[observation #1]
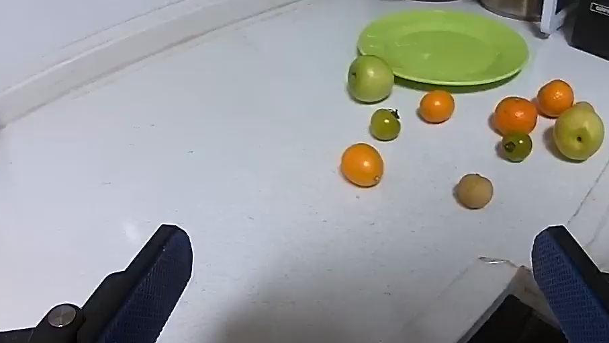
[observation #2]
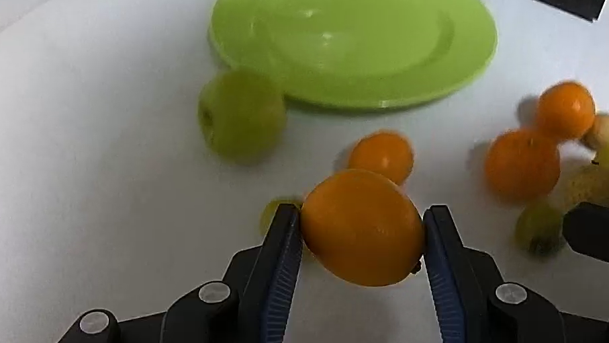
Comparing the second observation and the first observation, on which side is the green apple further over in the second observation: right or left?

left

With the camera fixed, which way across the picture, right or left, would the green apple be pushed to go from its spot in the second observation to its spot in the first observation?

right

